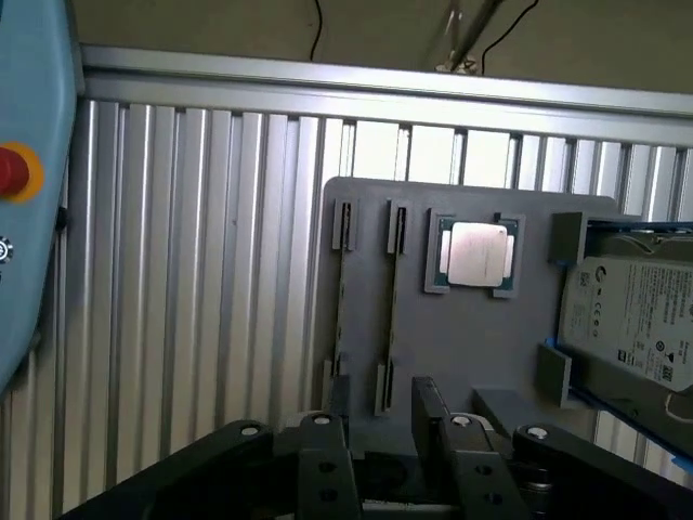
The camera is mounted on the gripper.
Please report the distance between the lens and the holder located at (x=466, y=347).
I'd say 0.305 m.
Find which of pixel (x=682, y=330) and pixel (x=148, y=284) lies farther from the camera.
Pixel (x=148, y=284), by depth.
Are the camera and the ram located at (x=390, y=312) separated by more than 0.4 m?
no
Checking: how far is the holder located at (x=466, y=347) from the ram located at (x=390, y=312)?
They're about 0.060 m apart.
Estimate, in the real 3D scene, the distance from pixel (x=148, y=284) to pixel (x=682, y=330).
roughly 0.323 m
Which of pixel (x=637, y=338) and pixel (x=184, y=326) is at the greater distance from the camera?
Pixel (x=184, y=326) sits farther back.
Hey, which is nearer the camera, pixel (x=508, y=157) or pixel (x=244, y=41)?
Pixel (x=508, y=157).
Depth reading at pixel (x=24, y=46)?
Roughly 0.259 m.
